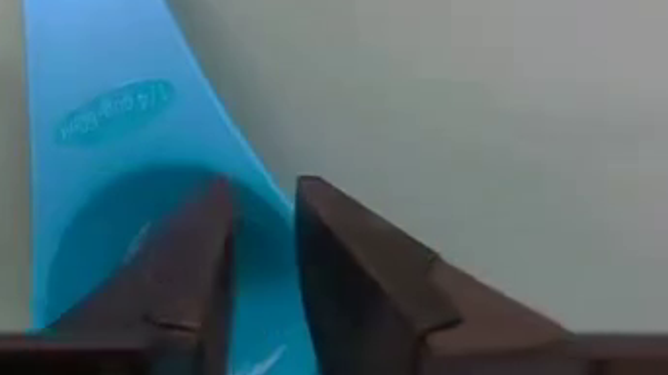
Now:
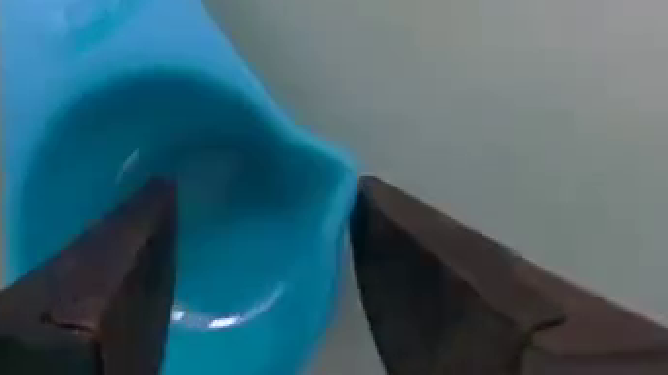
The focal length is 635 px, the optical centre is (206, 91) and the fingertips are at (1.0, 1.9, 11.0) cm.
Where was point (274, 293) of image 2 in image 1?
[273, 356]
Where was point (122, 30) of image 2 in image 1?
[151, 127]
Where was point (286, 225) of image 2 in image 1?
[281, 292]
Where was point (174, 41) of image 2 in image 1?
[195, 136]
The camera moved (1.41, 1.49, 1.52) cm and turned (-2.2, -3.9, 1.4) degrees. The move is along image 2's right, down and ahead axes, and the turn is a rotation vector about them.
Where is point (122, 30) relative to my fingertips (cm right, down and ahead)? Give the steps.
In image 1: (151, 127)
Lens distortion: small
Without the rotation = (151, 127) rotated by (2.2, 3.9, -1.4) degrees = (195, 103)
Parallax in x = 195 − 122 = 73 px
Pixels from centre = 195 − 206 = -11 px
Depth = (focal length × move right − pixels from centre × move ahead) ÷ parallax = (635 × 1.41 − (-11) × 1.52) ÷ 73 = (895.35 − (-16.72)) ÷ 73 = 912.07 ÷ 73 = 12.5 cm
Right of the camera = (x − centre x) × depth ÷ focal length = (122 − 206) × 12.5 ÷ 635 = -1.7 cm
Down from the camera = (y − centre y) × depth ÷ focal length = (30 − 91) × 12.5 ÷ 635 = -1.2 cm
From the fingertips = (right, down, depth) − fingertips = (-1.7, -1.2, 12.5) − (1.0, 1.9, 11.0) = (-2.7, -3.1, 1.5) cm
Is that point where the fingertips would close? no
